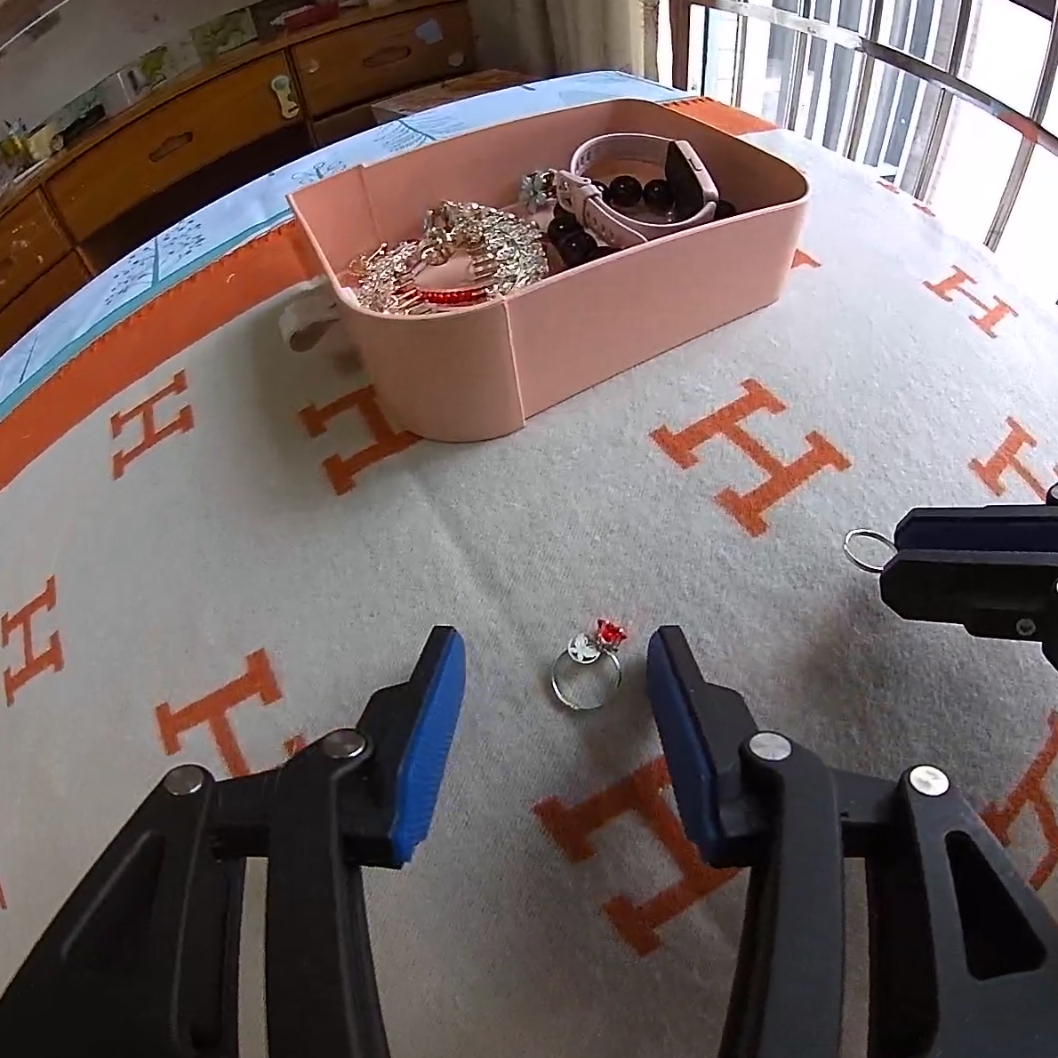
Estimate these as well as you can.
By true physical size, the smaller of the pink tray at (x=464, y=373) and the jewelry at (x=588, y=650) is the jewelry.
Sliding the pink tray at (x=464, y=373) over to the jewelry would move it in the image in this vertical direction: down.
